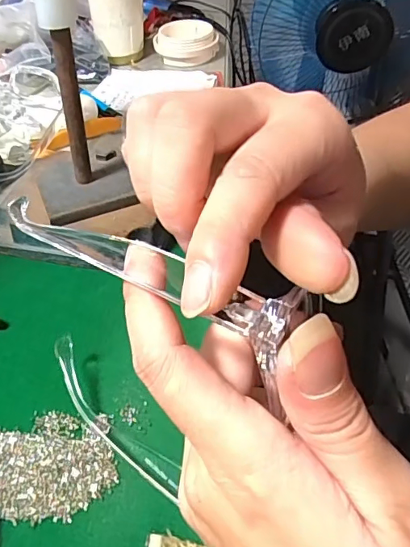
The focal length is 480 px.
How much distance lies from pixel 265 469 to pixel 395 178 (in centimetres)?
20.8

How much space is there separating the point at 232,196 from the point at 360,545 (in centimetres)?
9.1

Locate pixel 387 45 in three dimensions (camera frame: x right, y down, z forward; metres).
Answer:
(0.255, -0.329, 0.690)

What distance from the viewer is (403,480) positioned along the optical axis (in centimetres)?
14.0

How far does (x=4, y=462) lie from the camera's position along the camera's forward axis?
259 mm

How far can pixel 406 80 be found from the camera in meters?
0.799

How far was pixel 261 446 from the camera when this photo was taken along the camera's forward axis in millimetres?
140

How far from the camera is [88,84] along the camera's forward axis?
1.899 feet

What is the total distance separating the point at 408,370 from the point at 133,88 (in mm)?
1004

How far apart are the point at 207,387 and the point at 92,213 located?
0.779ft

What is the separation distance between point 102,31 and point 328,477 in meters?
0.601

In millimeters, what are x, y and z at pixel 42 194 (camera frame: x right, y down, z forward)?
(-129, -63, 357)

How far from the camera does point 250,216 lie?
0.445ft

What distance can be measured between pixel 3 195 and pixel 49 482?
9.03 inches

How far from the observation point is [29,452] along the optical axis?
26.5 centimetres

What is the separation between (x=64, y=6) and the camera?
26.7 centimetres

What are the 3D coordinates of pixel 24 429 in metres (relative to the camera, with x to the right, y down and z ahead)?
(-0.105, 0.087, 0.278)

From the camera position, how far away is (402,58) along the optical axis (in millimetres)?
740
